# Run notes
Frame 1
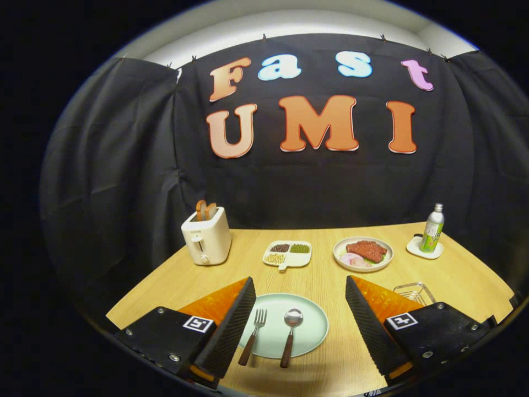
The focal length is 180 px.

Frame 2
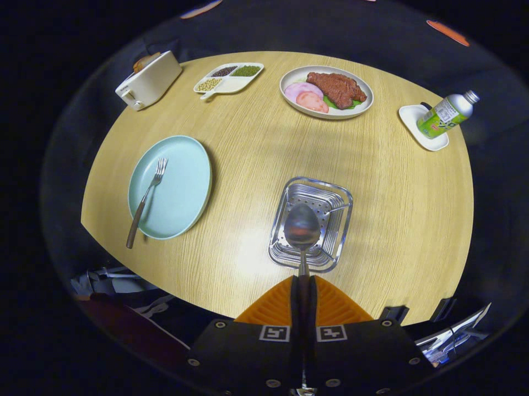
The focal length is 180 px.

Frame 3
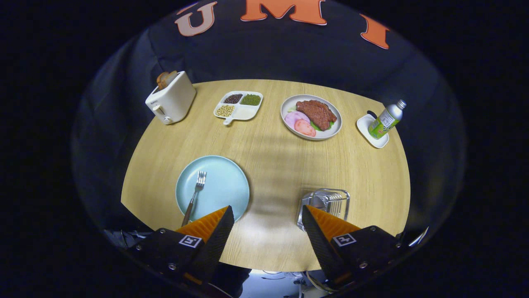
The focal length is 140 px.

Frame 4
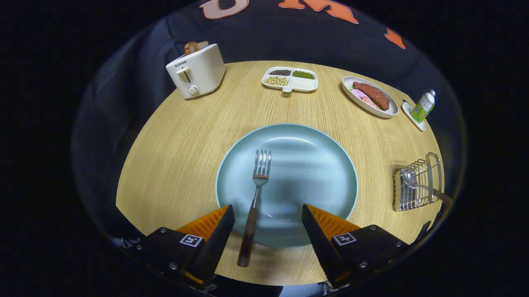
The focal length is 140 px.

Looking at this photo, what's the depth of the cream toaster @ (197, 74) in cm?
26.0 centimetres from the camera.
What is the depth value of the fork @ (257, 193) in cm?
Somewhere near 16.6 centimetres.
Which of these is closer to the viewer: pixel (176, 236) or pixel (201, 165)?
It's pixel (176, 236).
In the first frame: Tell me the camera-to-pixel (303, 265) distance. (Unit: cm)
51.0 centimetres or so.
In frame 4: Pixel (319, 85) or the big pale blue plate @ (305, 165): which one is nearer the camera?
the big pale blue plate @ (305, 165)
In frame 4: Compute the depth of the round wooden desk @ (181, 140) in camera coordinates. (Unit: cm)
24.9 centimetres or so.
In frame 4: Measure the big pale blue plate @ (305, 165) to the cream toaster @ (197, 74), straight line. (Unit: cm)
Around 35.9 centimetres.
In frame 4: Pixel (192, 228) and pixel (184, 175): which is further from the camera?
That would be pixel (184, 175).
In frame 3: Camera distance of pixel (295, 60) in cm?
The depth is 47.4 centimetres.
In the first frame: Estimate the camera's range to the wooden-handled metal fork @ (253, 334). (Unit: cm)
Estimated at 25.6 centimetres.
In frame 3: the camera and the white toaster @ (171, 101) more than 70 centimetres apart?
no
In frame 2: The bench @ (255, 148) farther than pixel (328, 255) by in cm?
by 6.1 centimetres
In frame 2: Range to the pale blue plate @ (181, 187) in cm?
I'd say 30.1 centimetres.
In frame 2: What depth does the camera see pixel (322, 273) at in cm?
About 24.2 centimetres from the camera.
